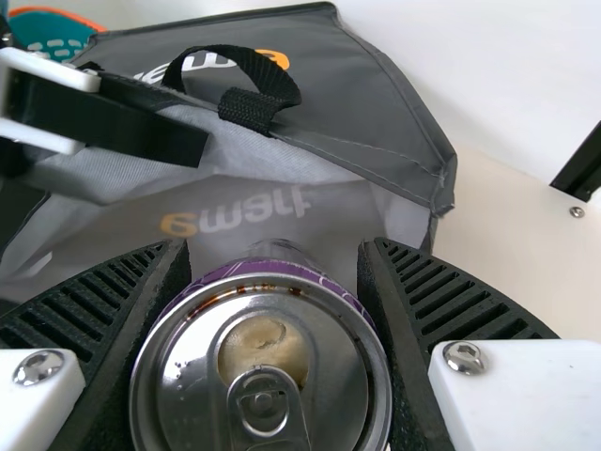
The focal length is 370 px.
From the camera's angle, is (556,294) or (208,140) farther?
(556,294)

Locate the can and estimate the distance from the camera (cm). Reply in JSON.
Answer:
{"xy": [264, 377], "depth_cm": 7.5}

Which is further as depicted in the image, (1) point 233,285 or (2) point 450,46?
(2) point 450,46

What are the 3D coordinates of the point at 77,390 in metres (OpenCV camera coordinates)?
(-0.039, 0.029, 0.064)

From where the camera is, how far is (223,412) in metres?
0.075

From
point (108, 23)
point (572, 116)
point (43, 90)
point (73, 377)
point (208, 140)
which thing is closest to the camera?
point (73, 377)

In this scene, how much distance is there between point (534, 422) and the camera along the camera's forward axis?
0.173 ft

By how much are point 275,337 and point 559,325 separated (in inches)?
14.20

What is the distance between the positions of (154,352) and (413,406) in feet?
0.172

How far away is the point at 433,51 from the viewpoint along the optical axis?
1.286ft

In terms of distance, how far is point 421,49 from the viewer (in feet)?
1.310

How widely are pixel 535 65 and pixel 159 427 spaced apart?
0.403 m

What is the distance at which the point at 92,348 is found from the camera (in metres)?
0.073

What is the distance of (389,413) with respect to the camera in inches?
3.09

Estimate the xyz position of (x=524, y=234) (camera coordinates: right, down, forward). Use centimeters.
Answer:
(23.6, 1.0, 38.8)

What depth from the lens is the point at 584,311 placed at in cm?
34.2

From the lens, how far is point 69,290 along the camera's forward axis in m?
0.086

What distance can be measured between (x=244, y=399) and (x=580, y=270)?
1.338ft
